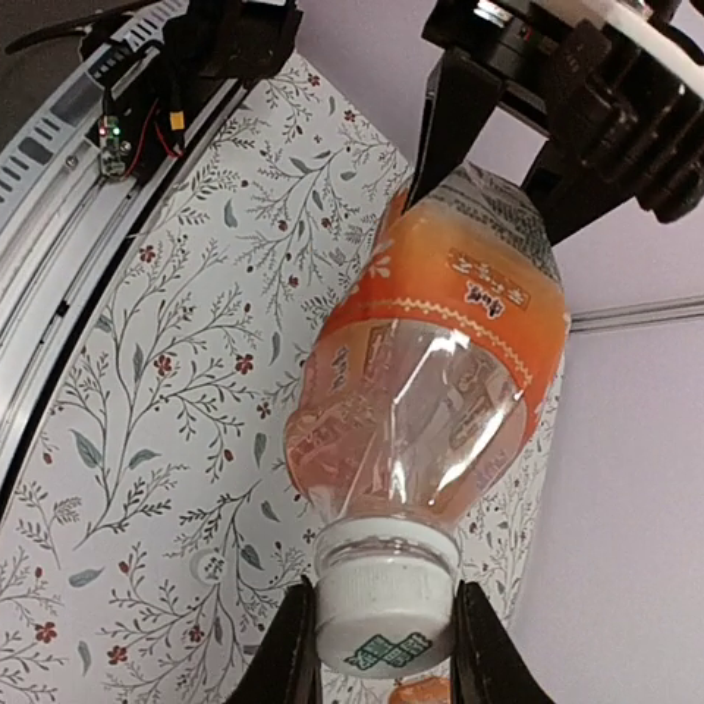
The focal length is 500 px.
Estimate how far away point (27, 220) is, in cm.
30.4
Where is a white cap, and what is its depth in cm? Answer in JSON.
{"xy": [385, 600], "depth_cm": 8.0}
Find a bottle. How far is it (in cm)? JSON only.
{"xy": [430, 370], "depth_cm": 11.4}
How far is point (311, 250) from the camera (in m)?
0.50
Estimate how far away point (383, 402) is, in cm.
11.2
